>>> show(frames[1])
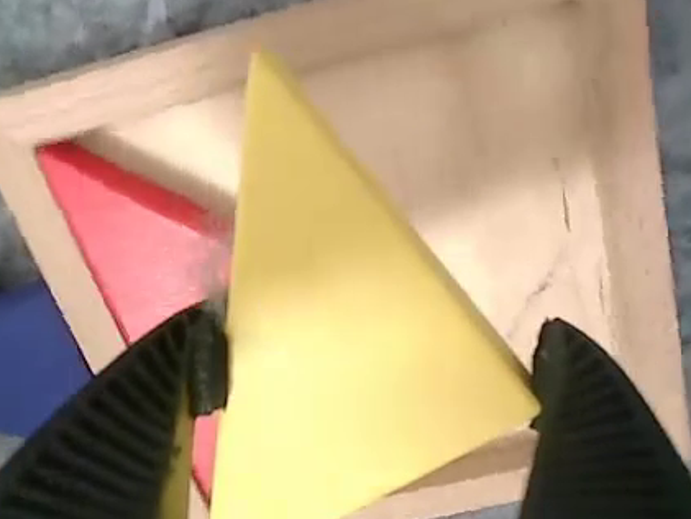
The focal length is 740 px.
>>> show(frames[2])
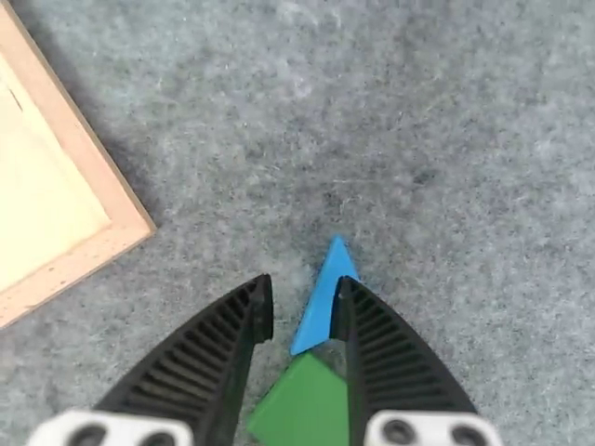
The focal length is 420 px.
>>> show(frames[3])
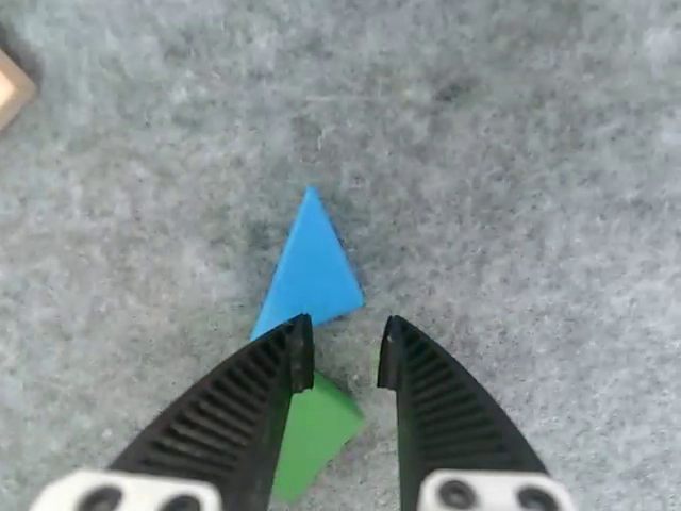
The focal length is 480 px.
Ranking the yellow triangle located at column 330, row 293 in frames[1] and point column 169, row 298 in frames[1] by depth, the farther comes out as point column 169, row 298 in frames[1].
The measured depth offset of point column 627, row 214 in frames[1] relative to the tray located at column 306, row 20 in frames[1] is 0.024 m.
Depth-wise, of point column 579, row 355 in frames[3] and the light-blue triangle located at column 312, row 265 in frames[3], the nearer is the light-blue triangle located at column 312, row 265 in frames[3].
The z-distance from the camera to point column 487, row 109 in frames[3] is 0.126 m.
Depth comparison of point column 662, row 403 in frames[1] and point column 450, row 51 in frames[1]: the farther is point column 662, row 403 in frames[1].
